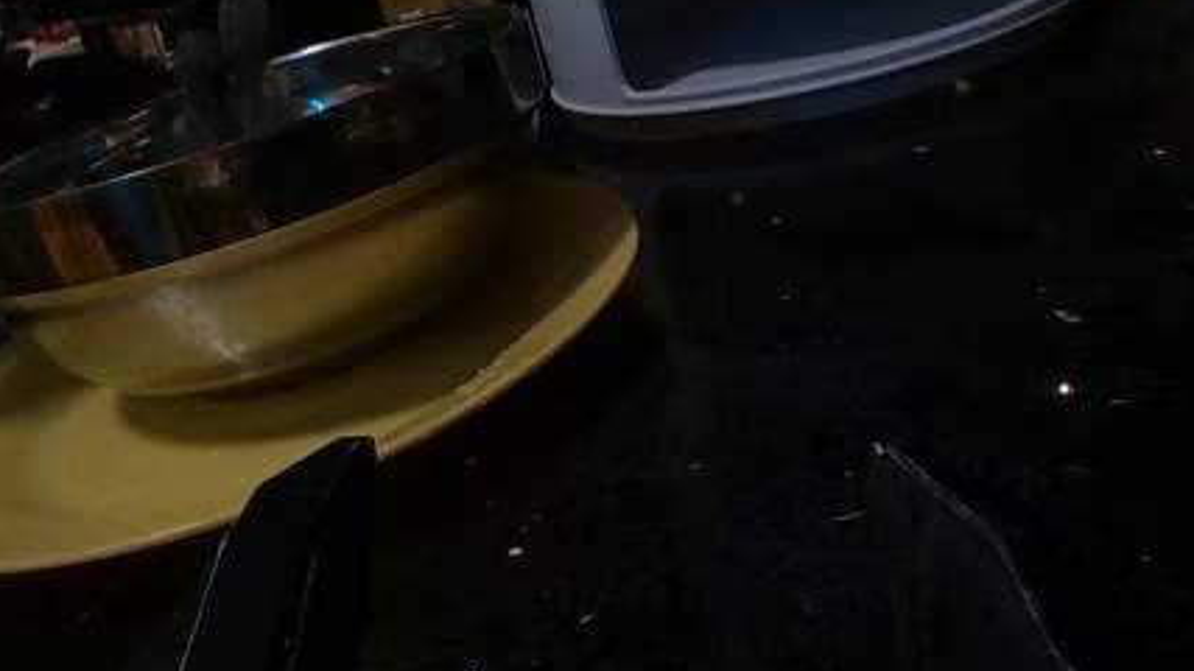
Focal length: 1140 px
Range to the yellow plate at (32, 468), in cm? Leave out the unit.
29.1

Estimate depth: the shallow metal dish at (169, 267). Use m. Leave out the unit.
0.243

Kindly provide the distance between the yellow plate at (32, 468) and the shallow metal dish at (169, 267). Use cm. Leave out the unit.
8.6

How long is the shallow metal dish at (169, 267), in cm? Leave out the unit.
12.8

